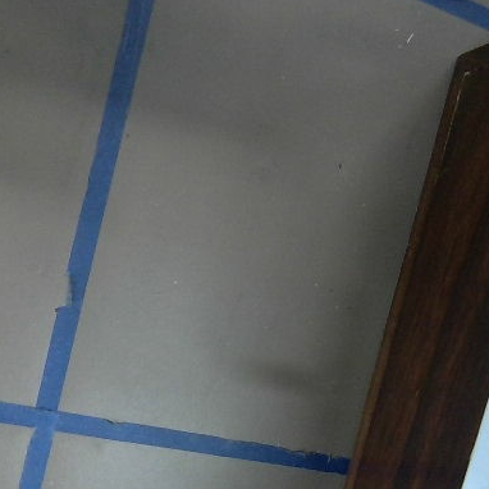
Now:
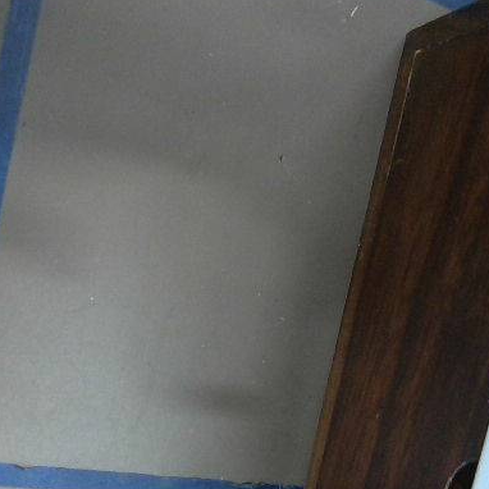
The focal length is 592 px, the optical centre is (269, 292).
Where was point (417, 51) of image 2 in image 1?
[466, 73]
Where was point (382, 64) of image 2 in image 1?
[433, 84]
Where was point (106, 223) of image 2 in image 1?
[190, 219]
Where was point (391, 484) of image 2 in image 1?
[426, 452]
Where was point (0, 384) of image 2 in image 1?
[98, 351]
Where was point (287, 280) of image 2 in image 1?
[342, 274]
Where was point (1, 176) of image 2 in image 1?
[107, 178]
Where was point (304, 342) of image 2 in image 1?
[355, 329]
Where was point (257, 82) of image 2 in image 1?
[322, 100]
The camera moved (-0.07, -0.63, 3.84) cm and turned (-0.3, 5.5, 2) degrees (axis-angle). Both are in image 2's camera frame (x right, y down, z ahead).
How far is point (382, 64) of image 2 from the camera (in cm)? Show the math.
In image 1: (433, 84)
Lens distortion: small
Corrected for the turn = (433, 84) rotated by (0.3, -5.5, -2) degrees = (366, 80)
Disparity in x = 366 - 382 = -16 px
Pixels from centre = 366 - 269 = 97 px
Depth = (focal length · move right - pixels from centre · move ahead) / disparity = (592 · (-0.07) - 97 · 3.84) / (-16) = (-41.44 - 372.48) / (-16) = -413.92 / (-16) = 25.9 cm
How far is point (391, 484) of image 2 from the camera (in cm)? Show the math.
In image 1: (426, 452)
Lens distortion: small
Corrected for the turn = (426, 452) rotated by (0.3, -5.5, -2) degrees = (372, 441)
Disparity in y = 441 - 484 = -43 px
Pixels from centre = 441 - 292 = 149 px
Depth = (focal length · move down - pixels from centre · move ahead) / disparity = (592 · (-0.63) - 149 · 3.84) / (-43) = (-372.96 - 572.16) / (-43) = -945.12 / (-43) = 22.0 cm
